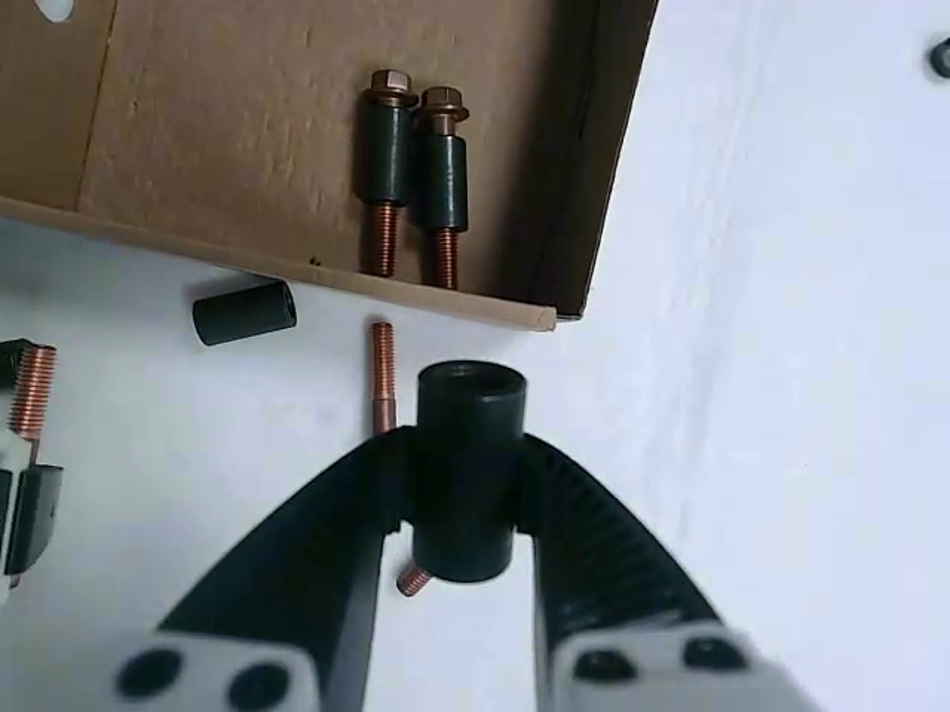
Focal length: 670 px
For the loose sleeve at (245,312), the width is 1.8 centimeters.
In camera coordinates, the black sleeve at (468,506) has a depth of 12.7 centimeters.
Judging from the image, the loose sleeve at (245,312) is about 3.6 centimeters long.
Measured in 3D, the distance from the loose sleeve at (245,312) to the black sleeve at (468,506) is 14.9 centimeters.
